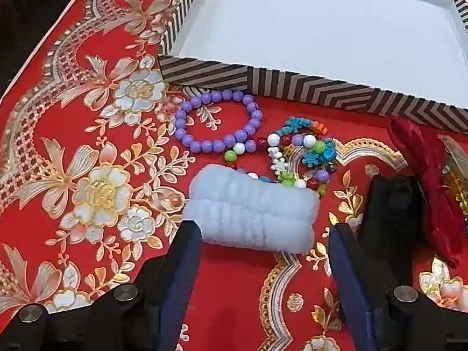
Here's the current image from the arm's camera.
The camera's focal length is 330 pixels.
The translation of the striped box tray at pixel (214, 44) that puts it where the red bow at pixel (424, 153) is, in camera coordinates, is 6.2 inches to the right, 4.2 inches down and 4.0 inches back.
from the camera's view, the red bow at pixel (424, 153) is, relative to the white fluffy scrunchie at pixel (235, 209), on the right.
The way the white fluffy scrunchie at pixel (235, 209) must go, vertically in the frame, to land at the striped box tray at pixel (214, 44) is up.
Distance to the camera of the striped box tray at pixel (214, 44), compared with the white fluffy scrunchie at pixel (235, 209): farther.
